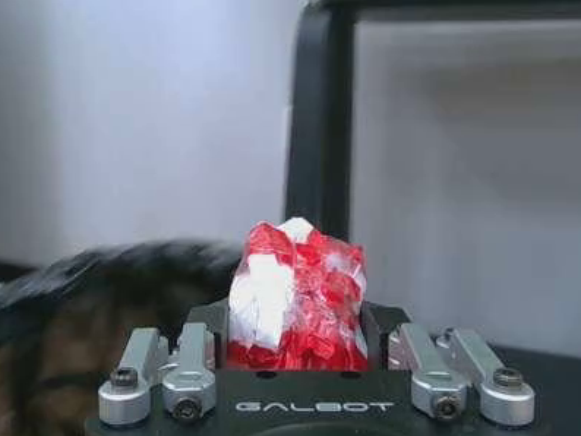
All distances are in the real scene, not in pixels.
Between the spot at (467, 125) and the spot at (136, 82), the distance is six hundred six millimetres.
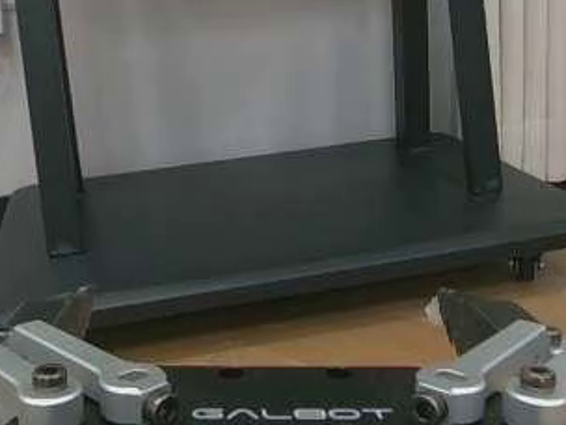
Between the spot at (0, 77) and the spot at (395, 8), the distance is six hundred five millimetres.
